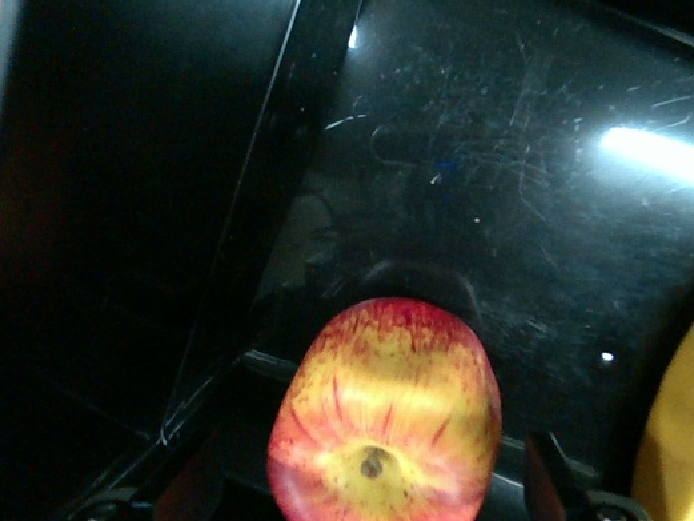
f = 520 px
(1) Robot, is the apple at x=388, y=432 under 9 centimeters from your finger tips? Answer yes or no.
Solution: yes
